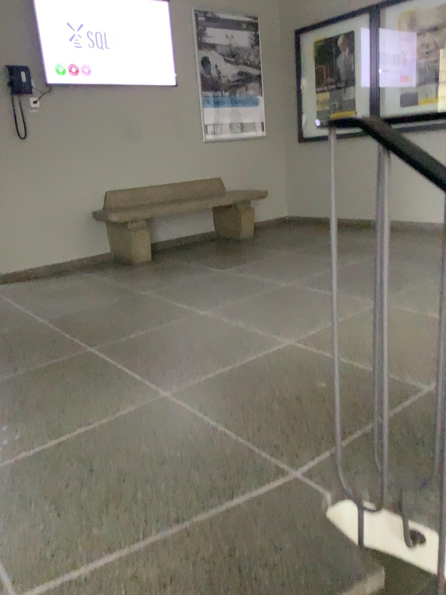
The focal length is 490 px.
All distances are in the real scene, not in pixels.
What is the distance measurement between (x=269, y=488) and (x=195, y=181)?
3.98 meters

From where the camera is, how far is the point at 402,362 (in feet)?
6.81

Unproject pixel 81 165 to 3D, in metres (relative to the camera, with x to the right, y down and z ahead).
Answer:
(-1.21, -1.08, 4.25)

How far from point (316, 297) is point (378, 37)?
2934 millimetres

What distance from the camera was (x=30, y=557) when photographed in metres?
1.16

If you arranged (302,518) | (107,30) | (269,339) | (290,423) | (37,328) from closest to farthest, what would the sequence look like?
(302,518) < (290,423) < (269,339) < (37,328) < (107,30)

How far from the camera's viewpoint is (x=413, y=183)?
4504mm

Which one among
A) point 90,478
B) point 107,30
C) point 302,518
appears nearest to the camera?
point 302,518

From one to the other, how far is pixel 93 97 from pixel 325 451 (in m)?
3.73

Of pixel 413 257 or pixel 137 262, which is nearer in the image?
pixel 413 257

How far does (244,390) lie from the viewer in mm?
1898

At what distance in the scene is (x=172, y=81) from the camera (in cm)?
461

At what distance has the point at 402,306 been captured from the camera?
2.68 meters

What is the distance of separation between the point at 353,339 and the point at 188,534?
138 centimetres

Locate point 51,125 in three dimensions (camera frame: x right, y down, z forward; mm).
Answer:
(-1396, -1351, 4031)

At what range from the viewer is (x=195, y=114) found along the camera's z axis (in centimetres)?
490

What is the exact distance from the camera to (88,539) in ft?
3.94

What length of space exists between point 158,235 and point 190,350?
2705 millimetres

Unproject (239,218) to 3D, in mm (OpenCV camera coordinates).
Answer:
(168, -704, 4797)

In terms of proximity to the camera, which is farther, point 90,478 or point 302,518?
point 90,478

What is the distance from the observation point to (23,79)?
3.79m

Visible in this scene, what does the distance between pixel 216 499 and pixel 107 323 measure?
168 cm

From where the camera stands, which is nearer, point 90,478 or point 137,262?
point 90,478
